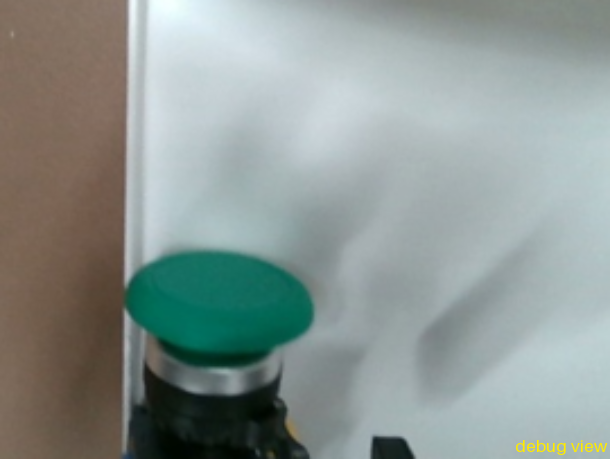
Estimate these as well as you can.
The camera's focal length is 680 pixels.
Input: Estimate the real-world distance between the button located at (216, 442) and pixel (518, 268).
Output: 94 mm
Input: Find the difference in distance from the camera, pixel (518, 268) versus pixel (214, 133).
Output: 30 mm
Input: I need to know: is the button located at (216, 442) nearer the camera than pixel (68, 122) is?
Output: yes
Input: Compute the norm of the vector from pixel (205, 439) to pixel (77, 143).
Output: 120 mm
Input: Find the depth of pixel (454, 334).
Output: 195 mm
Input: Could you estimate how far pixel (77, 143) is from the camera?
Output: 223 mm
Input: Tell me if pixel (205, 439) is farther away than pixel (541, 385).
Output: no
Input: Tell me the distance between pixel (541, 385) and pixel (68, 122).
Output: 169 mm
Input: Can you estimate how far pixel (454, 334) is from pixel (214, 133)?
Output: 89 mm
